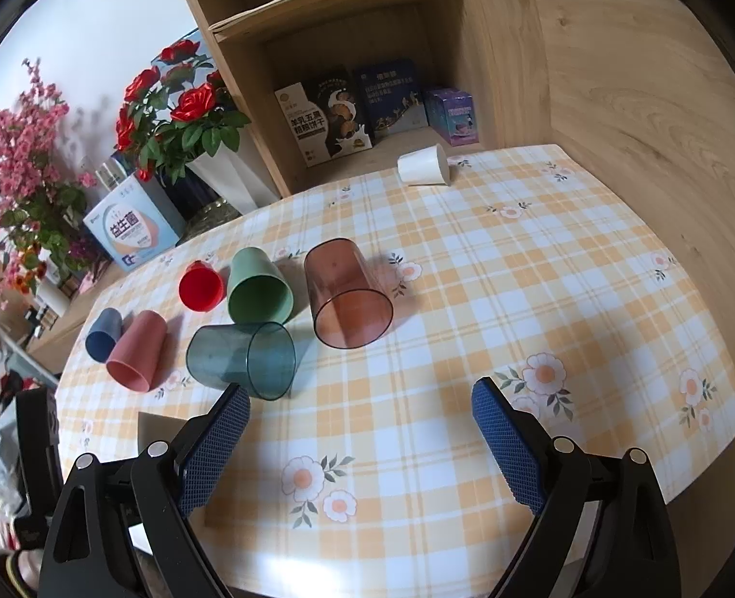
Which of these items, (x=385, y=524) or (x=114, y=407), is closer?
(x=385, y=524)

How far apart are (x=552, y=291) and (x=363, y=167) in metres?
0.477

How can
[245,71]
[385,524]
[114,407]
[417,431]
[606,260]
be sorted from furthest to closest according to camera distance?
[245,71] → [114,407] → [606,260] → [417,431] → [385,524]

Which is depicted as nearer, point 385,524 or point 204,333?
point 385,524

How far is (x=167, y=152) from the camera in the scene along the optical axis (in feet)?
1.323

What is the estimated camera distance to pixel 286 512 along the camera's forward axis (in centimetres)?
18.3

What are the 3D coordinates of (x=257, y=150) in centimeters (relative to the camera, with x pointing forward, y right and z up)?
(48.7, -20.5, 28.2)

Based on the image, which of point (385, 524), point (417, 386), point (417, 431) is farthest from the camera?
point (417, 386)

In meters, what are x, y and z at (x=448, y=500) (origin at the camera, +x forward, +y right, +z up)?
(0.166, 0.057, -0.137)

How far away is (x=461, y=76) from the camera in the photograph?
0.477 metres

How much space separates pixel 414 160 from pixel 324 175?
0.917 feet

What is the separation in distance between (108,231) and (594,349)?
1022 millimetres

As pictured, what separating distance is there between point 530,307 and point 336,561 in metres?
0.267

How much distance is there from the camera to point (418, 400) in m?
0.223

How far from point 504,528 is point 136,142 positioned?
683 mm

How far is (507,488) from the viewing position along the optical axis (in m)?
0.158

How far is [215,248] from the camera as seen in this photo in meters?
0.497

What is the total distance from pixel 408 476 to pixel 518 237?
0.276 metres

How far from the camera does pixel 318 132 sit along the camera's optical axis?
2.029 ft

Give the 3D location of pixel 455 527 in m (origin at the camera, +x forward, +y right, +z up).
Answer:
(0.151, 0.061, -0.153)

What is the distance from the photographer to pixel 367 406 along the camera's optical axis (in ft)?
0.759

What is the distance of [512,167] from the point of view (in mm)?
414
